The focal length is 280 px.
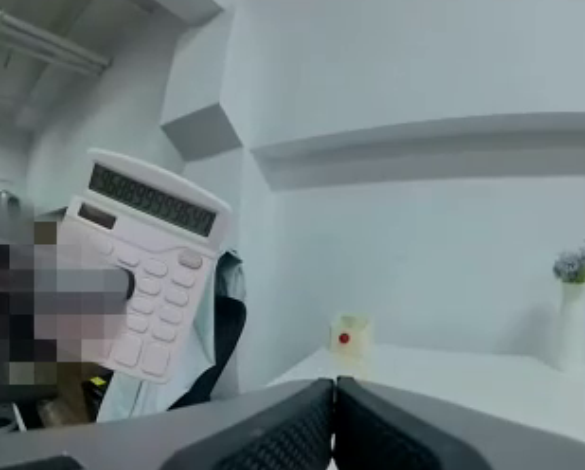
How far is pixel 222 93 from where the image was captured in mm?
1064

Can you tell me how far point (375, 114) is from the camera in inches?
35.29

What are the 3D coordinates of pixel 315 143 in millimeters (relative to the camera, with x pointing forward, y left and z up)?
(1092, -83, 361)

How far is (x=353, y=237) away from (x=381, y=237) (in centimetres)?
11.4

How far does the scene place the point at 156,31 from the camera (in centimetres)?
198.1

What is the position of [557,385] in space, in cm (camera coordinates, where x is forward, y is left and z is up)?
(44.4, -60.3, -36.1)

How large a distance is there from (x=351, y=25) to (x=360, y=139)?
0.476 meters

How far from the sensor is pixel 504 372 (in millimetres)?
570

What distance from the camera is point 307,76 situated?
105.7 centimetres

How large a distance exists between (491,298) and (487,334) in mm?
125

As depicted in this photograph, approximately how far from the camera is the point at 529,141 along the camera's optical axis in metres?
0.749

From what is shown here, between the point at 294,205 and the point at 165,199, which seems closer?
the point at 165,199

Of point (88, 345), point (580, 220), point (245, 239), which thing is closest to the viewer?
point (88, 345)

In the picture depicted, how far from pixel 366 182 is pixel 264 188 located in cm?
45.0

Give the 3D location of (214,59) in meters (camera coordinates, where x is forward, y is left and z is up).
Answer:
(1.107, 0.346, 0.730)

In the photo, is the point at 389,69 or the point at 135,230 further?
the point at 389,69

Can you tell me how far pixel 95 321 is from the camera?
0.178 meters

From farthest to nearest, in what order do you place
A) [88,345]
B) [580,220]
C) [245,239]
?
1. [245,239]
2. [580,220]
3. [88,345]

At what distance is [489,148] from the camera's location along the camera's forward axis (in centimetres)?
82.7

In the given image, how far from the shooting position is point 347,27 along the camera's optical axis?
0.977 m

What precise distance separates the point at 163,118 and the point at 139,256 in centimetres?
130.0

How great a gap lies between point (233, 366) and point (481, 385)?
2.988ft

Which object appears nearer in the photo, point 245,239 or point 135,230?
point 135,230
